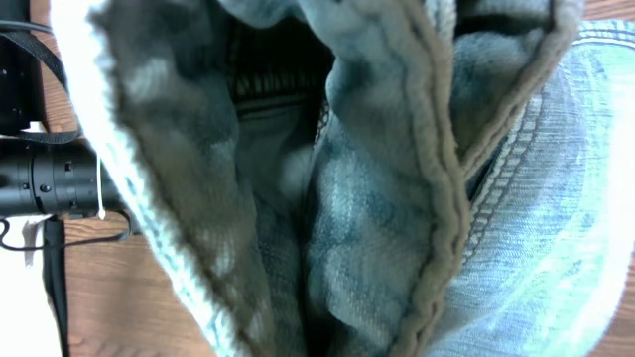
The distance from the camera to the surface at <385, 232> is 71 millimetres.
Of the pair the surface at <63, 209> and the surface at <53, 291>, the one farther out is the surface at <53, 291>.
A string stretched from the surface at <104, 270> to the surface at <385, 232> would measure 447 millimetres.
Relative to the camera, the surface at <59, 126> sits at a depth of 409 millimetres.
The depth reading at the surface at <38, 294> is 420 millimetres.
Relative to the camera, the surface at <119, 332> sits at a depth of 404 millimetres.
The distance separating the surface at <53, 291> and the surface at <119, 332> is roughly 113 millimetres.
